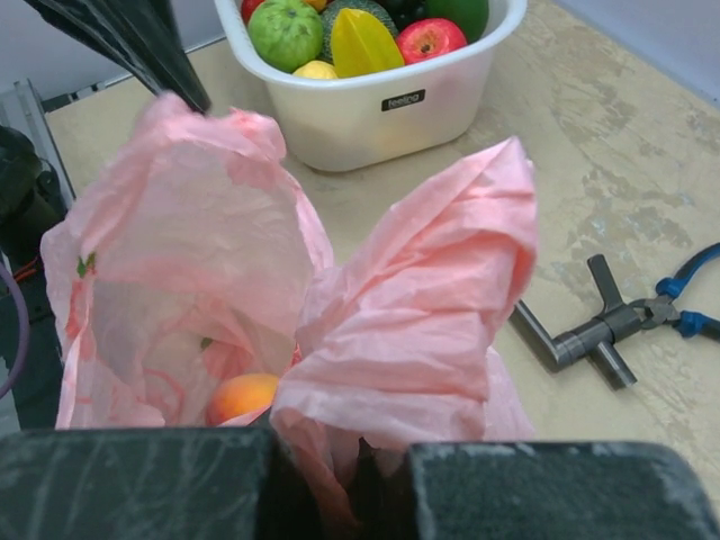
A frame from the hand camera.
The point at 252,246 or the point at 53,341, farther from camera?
the point at 53,341
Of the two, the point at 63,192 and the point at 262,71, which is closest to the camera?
the point at 262,71
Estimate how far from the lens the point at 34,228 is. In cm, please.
47.8cm
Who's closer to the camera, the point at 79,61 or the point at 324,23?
the point at 324,23
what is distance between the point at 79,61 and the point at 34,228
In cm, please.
34.4cm
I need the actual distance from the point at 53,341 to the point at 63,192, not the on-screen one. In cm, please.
19.6cm
